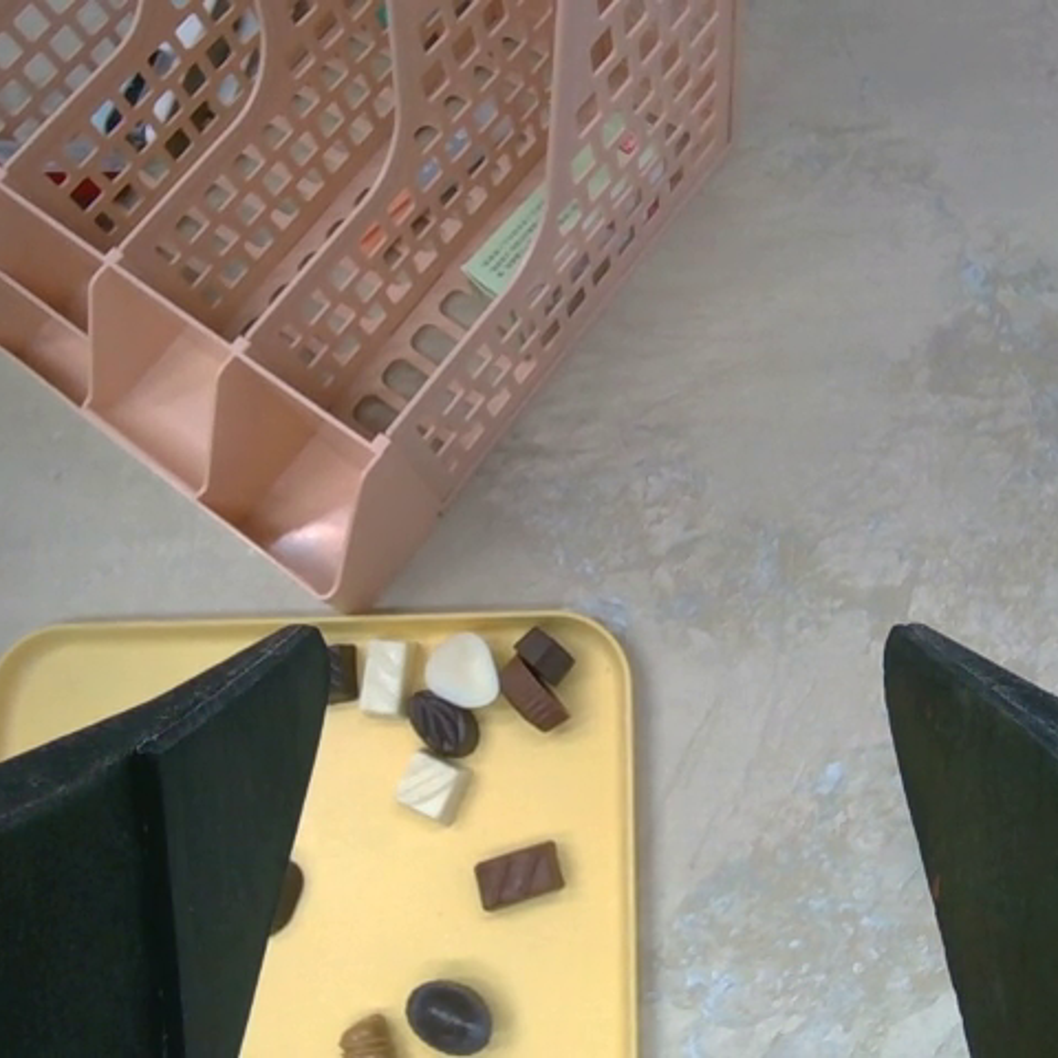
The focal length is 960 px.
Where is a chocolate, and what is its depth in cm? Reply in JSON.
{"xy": [444, 721], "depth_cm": 42.2}
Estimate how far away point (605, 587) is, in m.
0.448
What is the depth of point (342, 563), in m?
0.406
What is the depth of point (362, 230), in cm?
42.2
